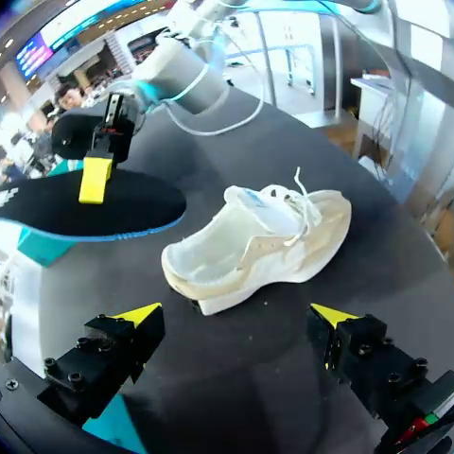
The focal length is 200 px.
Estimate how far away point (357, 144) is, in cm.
108.7
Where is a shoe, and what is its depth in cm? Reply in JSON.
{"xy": [276, 234], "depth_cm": 21.5}
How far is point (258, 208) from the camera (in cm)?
19.1
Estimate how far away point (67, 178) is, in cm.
12.9
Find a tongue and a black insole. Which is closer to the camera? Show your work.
Tongue: at (273, 215), depth ~ 19.9 cm
Black insole: at (141, 203), depth ~ 15.1 cm
Depths: 15.1 < 19.9
Closer to the camera: black insole
